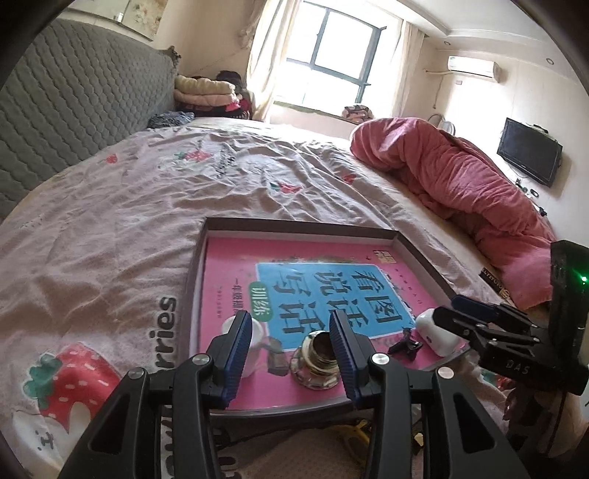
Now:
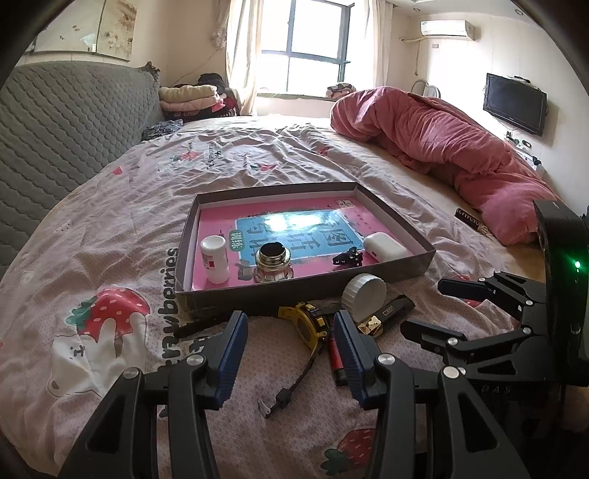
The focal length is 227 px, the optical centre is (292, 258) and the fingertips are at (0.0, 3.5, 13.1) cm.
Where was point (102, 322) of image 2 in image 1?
[71, 404]
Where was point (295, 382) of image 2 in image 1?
out of view
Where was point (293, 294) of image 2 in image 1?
[350, 408]
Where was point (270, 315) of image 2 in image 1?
[313, 427]
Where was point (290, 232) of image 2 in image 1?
[330, 296]
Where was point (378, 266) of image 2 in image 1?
[440, 365]
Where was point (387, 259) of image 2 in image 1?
[443, 349]
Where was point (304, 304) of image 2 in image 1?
[366, 423]
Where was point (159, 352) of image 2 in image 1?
out of view
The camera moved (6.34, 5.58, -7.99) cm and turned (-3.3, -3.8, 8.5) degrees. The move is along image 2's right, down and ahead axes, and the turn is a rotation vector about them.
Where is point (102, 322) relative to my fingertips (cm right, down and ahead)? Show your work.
Match in image 1: (71, 404)
Lens distortion: too large to triangulate
Estimated depth: about 16.9 cm
Right of the camera: about -20.1 cm
Down from the camera: about 6.8 cm
Offset = (right, down, depth) - fingertips = (-20.1, 6.8, 16.9) - (0.0, 3.5, 13.1) = (-20.1, 3.3, 3.8) cm
Between the fingers? no
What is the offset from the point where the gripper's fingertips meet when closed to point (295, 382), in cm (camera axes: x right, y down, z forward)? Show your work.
Match in image 1: out of view, so can't triangulate
Estimated depth: about 15.7 cm
Right of the camera: about 0.2 cm
Down from the camera: about 9.7 cm
Offset = (right, down, depth) - fingertips = (0.2, 9.7, 15.7) - (0.0, 3.5, 13.1) = (0.2, 6.2, 2.6) cm
Between the fingers? no
